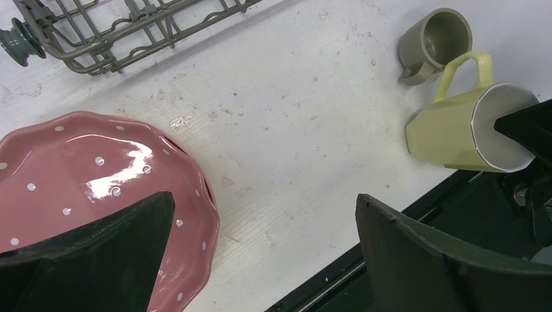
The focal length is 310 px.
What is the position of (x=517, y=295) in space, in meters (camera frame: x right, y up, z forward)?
(0.040, -0.023, 0.050)

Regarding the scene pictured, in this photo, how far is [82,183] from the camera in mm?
254

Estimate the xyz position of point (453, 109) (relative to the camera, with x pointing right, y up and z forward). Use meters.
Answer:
(0.174, 0.045, 0.302)

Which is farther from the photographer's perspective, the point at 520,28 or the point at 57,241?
the point at 520,28

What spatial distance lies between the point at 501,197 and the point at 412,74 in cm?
22.2

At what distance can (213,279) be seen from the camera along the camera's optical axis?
32.7cm

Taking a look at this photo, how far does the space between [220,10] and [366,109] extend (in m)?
0.200

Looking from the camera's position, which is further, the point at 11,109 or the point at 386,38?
the point at 386,38

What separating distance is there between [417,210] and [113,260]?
14.86 inches

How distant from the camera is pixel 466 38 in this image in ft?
1.134

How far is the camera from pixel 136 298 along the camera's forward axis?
0.110 metres

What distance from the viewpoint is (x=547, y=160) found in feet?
0.884

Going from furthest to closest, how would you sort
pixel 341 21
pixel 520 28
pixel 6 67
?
pixel 520 28 → pixel 341 21 → pixel 6 67

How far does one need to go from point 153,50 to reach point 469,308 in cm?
32.7

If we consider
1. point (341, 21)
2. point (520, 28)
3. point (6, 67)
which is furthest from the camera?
point (520, 28)

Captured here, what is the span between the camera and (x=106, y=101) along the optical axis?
0.305 m

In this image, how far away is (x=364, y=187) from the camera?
370 millimetres

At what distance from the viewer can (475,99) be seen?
279 mm

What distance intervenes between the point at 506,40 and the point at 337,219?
0.343 m

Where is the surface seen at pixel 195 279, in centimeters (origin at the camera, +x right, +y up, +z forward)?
(-6.9, -10.7, 26.3)

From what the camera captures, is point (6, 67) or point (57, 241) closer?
point (57, 241)

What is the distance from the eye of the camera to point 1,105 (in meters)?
0.283

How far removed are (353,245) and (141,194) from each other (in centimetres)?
24.4
